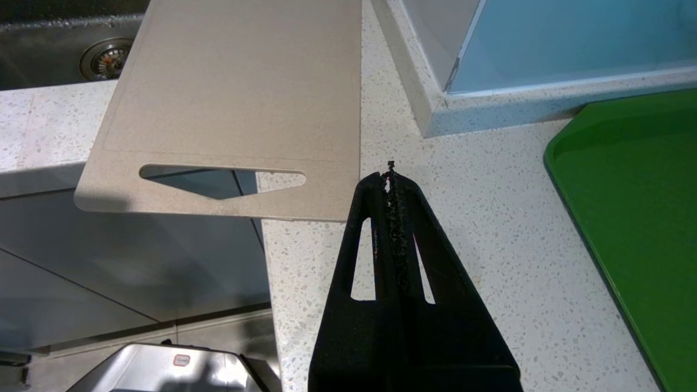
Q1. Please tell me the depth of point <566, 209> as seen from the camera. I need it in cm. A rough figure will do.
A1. 39 cm

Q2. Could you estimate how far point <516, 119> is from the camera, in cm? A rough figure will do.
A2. 42 cm

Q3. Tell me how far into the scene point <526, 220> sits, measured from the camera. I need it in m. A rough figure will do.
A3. 0.38 m

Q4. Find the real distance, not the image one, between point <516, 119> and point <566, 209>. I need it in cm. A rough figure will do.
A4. 11 cm

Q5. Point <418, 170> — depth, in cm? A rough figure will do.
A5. 39 cm

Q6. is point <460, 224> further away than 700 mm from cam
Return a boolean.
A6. False

